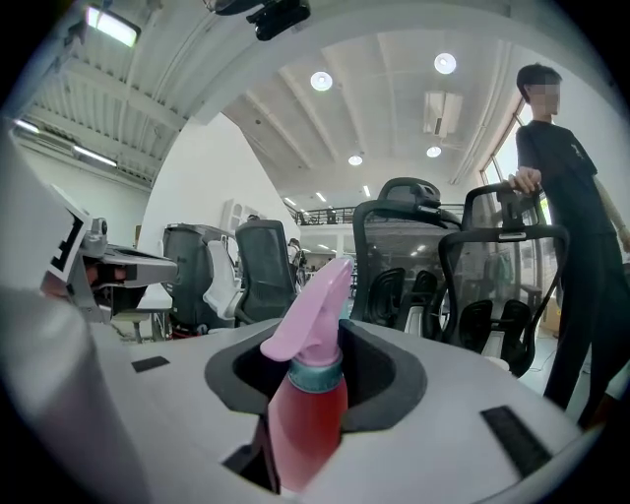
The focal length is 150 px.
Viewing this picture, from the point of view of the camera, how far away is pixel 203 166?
201.1 cm

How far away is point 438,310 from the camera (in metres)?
0.510

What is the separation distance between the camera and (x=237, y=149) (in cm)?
273.0

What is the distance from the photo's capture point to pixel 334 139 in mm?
4917

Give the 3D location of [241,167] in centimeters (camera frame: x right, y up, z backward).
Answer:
(-167.6, 181.4, -291.5)

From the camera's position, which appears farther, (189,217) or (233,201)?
(233,201)

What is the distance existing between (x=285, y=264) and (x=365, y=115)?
5516 millimetres

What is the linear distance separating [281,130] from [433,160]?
573.1 cm

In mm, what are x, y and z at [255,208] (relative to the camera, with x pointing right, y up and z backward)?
(-1459, 962, -3379)

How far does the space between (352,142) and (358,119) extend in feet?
3.412

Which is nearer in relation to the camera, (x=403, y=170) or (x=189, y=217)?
(x=189, y=217)

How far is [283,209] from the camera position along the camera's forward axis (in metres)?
4.541

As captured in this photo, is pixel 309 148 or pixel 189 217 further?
pixel 309 148

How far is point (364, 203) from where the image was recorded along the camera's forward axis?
505 millimetres

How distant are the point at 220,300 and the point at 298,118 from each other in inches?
239.07

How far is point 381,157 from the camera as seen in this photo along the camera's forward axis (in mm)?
4971

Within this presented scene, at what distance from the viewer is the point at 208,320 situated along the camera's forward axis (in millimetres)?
1111
